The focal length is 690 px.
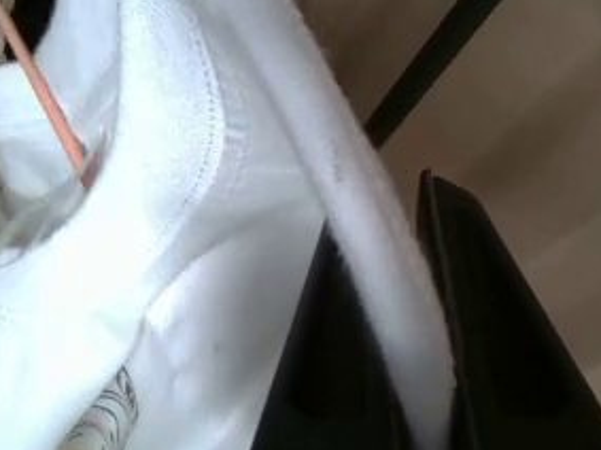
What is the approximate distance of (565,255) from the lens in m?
0.753

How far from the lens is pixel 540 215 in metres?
0.748

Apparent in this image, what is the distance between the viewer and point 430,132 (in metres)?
0.789

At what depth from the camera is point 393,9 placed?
721 millimetres

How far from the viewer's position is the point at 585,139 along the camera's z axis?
0.656 meters
